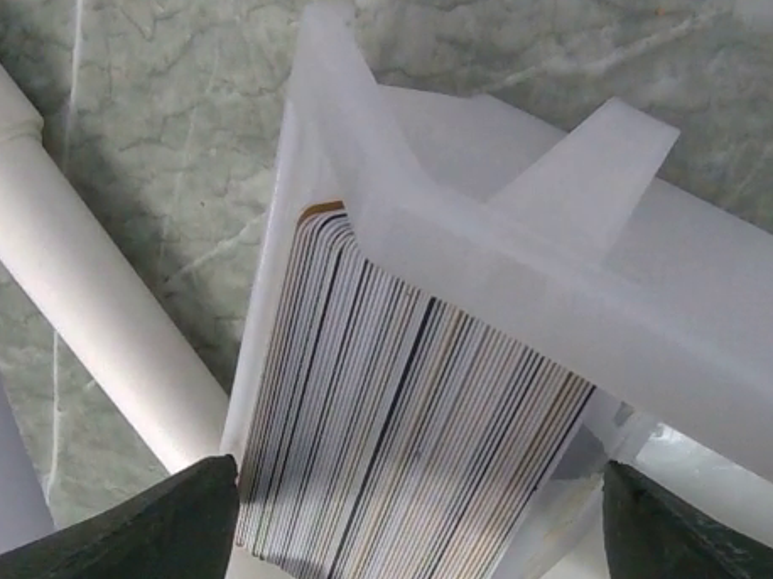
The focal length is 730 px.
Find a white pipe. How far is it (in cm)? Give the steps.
Pixel: (9, 189)
Edges: (59, 330), (134, 272)
Size in pixels = sqrt((134 - 59)^2 + (330 - 272)^2) = 95 px
True size: about 2.4 cm
Distance = focal length * true size / size in pixels = 730 * 2.4 / 95 = 18.4 cm
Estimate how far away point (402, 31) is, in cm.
14.5
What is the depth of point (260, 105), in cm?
16.6
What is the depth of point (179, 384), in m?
0.194
